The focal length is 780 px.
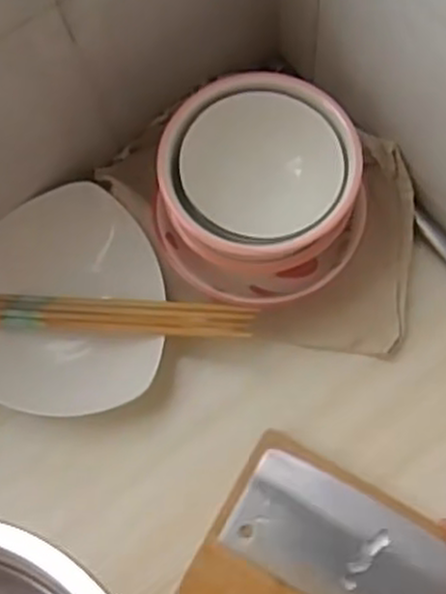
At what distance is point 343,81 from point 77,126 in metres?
0.231

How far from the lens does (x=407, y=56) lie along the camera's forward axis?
1.764ft

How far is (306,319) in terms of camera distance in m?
0.667

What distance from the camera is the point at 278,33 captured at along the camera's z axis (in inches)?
27.11

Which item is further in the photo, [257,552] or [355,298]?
[355,298]

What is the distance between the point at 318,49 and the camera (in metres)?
0.652

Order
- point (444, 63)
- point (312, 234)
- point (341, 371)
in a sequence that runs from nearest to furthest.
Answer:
point (444, 63) → point (312, 234) → point (341, 371)

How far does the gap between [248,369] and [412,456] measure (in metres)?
0.150

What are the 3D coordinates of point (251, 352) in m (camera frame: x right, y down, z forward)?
(0.024, 0.047, 0.666)

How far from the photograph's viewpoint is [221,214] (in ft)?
2.109

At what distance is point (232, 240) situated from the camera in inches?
22.50

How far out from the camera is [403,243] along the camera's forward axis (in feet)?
2.151

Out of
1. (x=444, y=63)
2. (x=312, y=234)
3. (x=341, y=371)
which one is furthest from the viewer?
(x=341, y=371)

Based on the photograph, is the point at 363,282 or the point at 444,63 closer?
the point at 444,63

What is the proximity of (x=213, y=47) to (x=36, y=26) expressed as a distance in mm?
211

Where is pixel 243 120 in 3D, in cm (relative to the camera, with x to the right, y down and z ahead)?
(1.7, -14.3, 62.0)

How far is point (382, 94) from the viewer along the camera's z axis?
0.605m

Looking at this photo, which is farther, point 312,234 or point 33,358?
point 33,358

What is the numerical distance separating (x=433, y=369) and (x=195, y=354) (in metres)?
0.200

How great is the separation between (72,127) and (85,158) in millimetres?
33

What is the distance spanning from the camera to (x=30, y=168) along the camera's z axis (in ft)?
2.205

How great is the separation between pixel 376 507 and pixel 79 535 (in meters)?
0.237

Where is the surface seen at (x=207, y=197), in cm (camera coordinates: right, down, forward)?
(-1.3, -8.3, 64.6)
